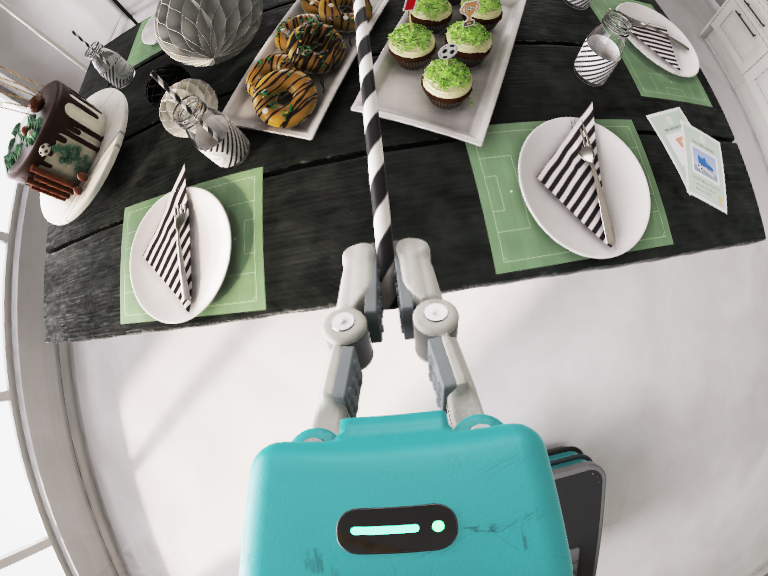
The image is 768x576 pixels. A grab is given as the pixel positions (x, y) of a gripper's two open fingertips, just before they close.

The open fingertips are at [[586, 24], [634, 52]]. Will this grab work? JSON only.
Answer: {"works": true}

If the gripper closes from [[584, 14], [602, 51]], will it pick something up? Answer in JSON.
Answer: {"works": false, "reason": "slips"}

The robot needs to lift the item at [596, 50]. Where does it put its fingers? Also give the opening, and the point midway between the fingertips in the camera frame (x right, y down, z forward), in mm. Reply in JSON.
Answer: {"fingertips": [[591, 22], [630, 47]], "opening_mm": 66, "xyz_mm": [321, -358, 323]}

